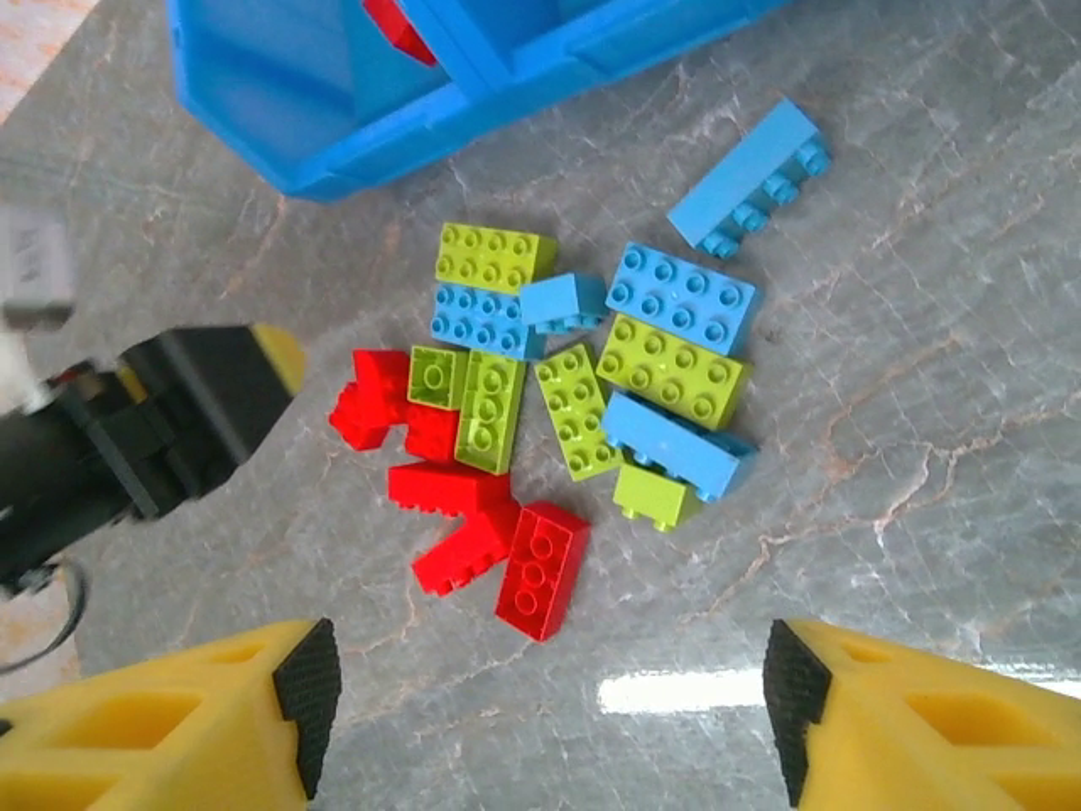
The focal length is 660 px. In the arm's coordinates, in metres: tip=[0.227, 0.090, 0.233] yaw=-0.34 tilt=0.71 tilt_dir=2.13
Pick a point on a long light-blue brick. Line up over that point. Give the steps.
Long light-blue brick: at (752, 178)
Where the gripper would land: (842, 467)
Offset right in the image ≈ -0.028 m
Offset up in the image ≈ 0.117 m
Image right, in the arm's axes = (cos(yaw), sin(yaw)) = (cos(-0.34), sin(-0.34)) = (0.943, -0.333)
Image up, in the arm's axes = (-sin(yaw), cos(yaw)) = (0.333, 0.943)
Move = offset right * image right + offset up * image up = -0.028 * (0.943, -0.333) + 0.117 * (0.333, 0.943) = (0.013, 0.120) m
Target = tip + move = (0.227, 0.090) + (0.013, 0.120) = (0.240, 0.210) m
Length of the move = sqrt(0.013^2 + 0.120^2) = 0.121 m
Lined up to begin with (within 0.02 m)? 0.121 >= 0.02, so no
